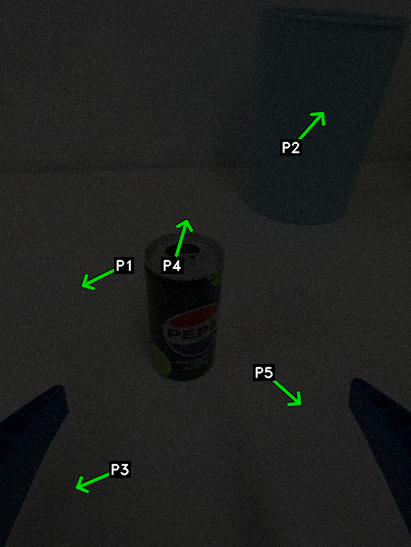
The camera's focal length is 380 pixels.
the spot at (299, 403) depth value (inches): 10.5
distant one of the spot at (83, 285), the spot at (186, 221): spot at (186, 221)
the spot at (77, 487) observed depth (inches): 8.4
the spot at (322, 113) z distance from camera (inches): 16.0
